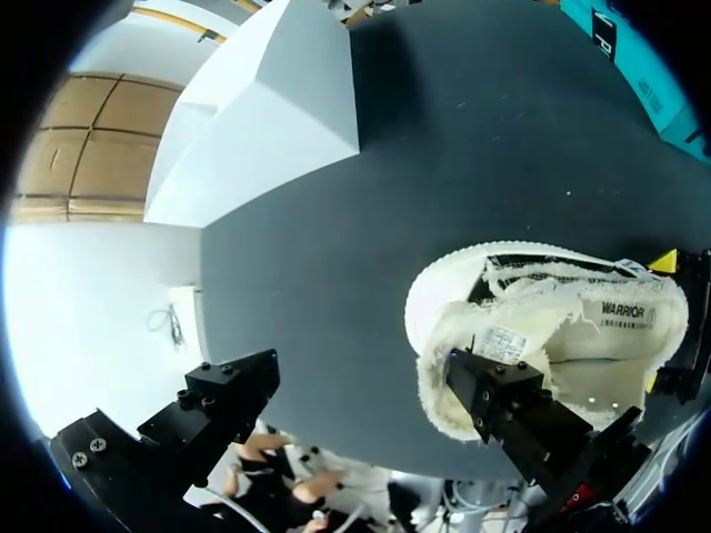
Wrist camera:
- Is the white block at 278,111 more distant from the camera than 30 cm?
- nope
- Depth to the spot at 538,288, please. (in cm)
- Close to 9.5 cm.
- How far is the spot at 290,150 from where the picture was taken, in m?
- That's 0.198 m.
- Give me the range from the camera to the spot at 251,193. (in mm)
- The depth is 285 mm.
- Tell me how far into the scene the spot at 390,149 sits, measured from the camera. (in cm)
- That's 20.6 cm.
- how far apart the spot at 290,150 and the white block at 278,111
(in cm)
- Looks like 6.2 cm.
